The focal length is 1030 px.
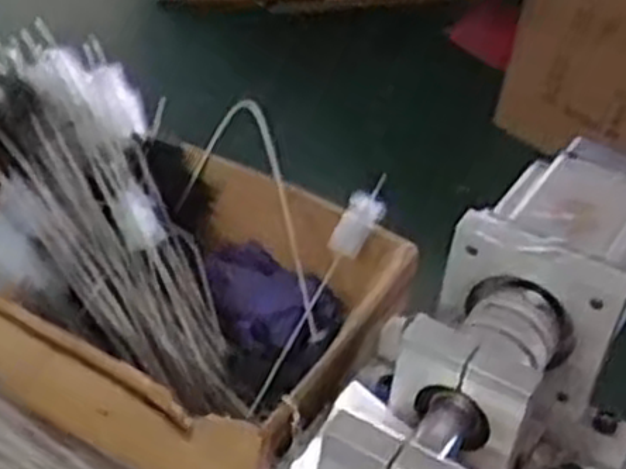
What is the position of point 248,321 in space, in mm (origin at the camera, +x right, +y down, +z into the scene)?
(-40, 55, 643)

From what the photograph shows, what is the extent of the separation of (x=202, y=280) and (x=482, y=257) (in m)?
0.205

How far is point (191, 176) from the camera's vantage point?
0.690 metres

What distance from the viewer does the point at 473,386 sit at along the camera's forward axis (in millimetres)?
441

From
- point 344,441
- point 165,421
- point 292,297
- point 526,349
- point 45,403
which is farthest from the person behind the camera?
point 292,297

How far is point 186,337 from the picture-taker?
61.2 centimetres

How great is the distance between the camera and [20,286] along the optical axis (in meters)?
0.639

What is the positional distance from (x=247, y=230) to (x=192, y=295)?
0.259 ft

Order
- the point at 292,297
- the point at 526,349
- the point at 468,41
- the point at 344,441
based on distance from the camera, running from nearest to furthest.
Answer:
the point at 344,441, the point at 526,349, the point at 292,297, the point at 468,41

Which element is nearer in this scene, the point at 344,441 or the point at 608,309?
the point at 344,441

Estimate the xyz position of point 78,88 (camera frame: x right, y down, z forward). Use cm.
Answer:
(-14.9, -9.3, 66.1)

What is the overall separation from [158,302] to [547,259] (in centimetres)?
24.2

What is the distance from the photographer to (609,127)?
209.6 centimetres

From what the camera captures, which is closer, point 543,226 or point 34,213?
point 543,226

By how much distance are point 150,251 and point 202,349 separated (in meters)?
0.069

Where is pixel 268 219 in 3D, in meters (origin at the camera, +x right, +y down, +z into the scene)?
(-0.029, -0.010, 0.677)

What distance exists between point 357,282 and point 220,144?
133 millimetres

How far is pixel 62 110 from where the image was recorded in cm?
65.0

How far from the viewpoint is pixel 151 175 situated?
2.202 feet

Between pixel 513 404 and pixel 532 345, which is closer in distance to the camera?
pixel 513 404

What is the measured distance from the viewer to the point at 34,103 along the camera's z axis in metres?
0.643

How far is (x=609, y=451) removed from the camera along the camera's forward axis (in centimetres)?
52.4

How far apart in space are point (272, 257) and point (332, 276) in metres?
0.045
